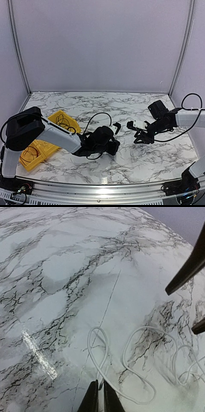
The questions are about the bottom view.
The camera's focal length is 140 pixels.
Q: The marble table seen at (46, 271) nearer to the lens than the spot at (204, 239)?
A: no
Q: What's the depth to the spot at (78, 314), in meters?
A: 0.140 meters
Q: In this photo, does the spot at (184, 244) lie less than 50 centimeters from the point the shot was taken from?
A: yes
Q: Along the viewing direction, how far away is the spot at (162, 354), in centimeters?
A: 14.1 centimeters
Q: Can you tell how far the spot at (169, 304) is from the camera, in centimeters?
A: 18.2 centimeters
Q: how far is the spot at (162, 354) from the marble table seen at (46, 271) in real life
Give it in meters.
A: 0.161 meters
